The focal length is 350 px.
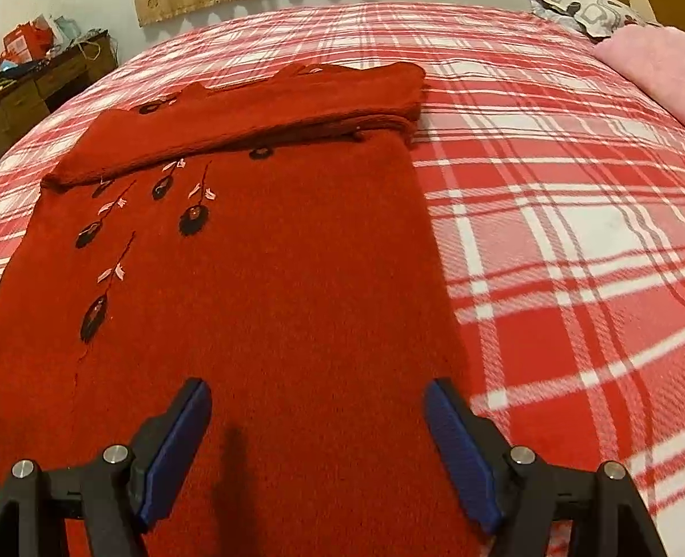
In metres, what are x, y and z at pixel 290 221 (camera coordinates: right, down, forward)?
(-0.029, -0.032, 0.193)

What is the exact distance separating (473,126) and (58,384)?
34.8 cm

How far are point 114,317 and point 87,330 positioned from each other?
0.070 ft

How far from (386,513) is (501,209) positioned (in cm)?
16.4

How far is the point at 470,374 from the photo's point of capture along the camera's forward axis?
12.4 cm

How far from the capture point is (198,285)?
17.1 cm

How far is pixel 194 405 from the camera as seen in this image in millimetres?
92

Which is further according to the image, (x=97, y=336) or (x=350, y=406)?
(x=97, y=336)

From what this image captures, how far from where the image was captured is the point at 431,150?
0.239m

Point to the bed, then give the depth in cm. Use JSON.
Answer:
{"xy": [598, 249], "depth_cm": 14.9}

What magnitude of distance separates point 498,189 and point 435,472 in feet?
0.543

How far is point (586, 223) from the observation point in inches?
6.45

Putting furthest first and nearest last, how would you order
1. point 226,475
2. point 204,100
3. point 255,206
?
point 204,100 → point 255,206 → point 226,475

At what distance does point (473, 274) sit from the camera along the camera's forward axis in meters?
0.157

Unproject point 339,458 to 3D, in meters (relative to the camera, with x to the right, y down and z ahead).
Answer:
(0.000, 0.062, 0.111)

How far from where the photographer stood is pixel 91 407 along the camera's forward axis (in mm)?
129

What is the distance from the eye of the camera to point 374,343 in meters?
0.139

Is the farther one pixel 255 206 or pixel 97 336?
pixel 255 206
